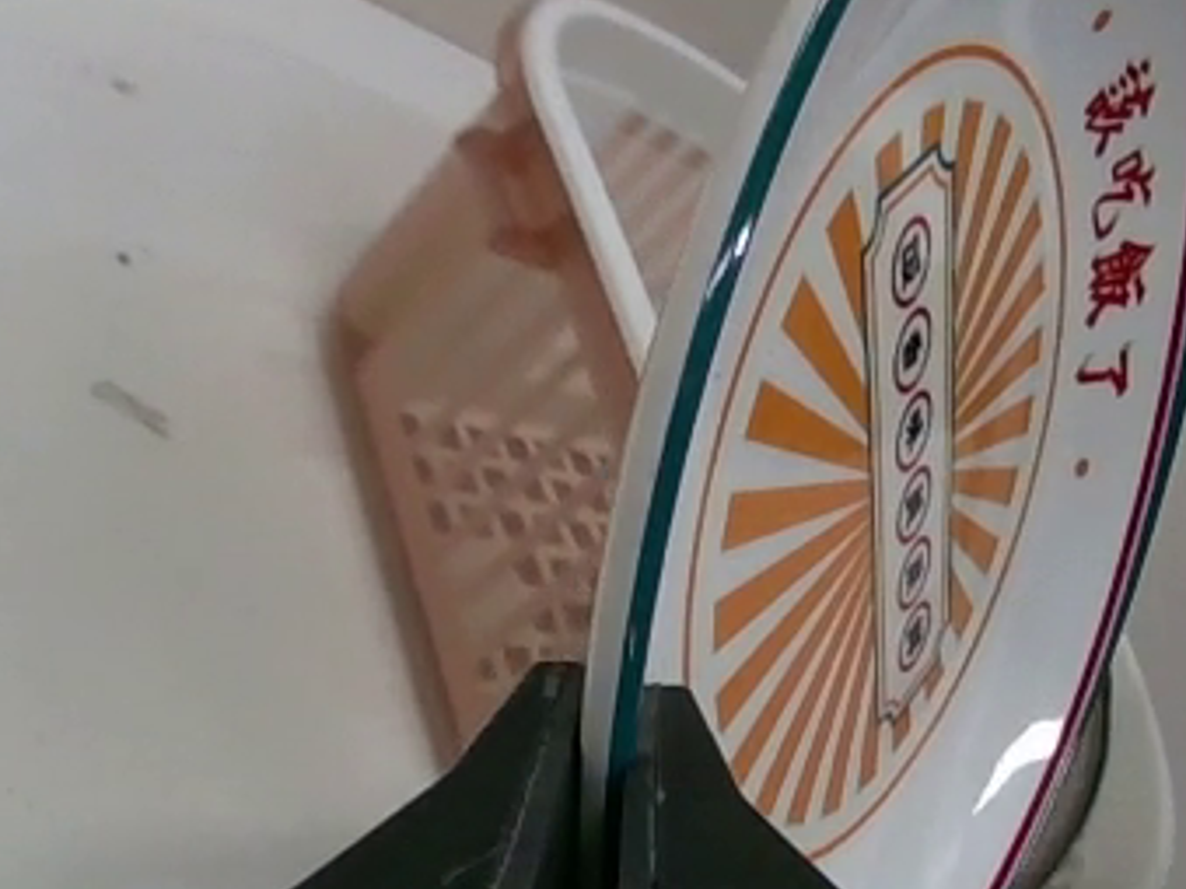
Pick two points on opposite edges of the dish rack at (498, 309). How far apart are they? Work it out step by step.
Actual span ≈ 25.2 cm
Opposite edges: (420, 620), (596, 0)
Apparent span = √((596 − 420)² + (620 − 0)²) = 644 px
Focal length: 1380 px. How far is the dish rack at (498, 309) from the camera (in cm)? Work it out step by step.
Distance from the camera = focal length × actual span ÷ apparent span = 1380 × 25.2 ÷ 644 = 54.0 cm
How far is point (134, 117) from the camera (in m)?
0.561
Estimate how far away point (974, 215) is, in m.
0.191
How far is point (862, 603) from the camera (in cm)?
19.9
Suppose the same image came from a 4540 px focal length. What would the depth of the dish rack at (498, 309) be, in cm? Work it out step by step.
Distance from the camera = focal length × actual span ÷ apparent span = 4540 × 25.2 ÷ 644 = 177.7 cm
